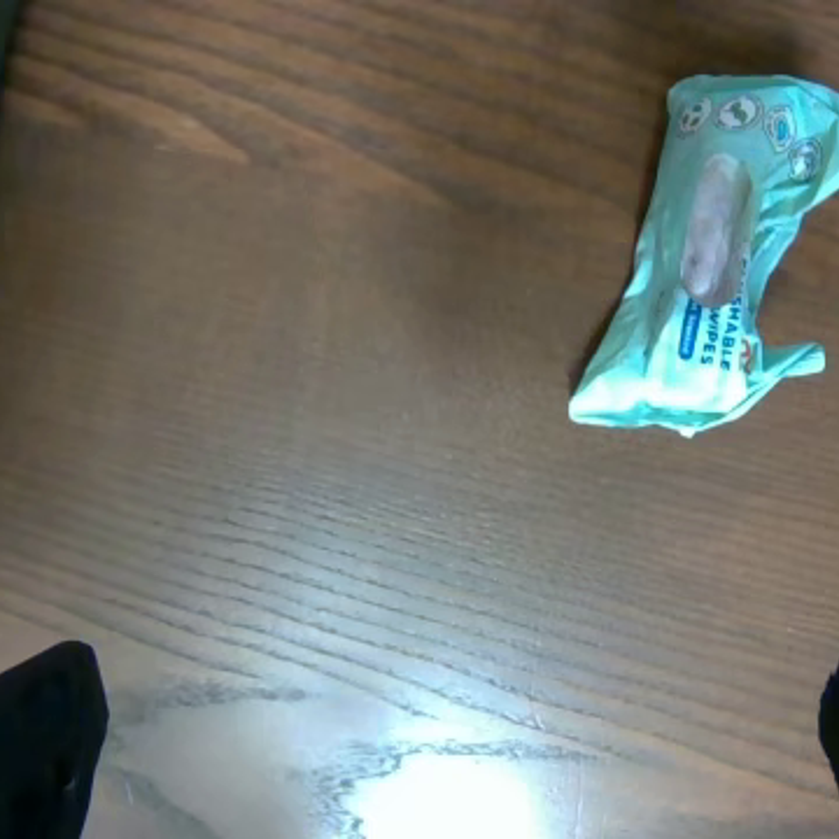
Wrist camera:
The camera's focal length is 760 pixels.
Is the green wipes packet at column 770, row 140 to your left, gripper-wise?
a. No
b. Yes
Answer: a.
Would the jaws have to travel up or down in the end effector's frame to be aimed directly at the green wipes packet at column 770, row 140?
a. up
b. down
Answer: a.
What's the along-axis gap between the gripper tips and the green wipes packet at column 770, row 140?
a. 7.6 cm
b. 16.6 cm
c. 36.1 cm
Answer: b.
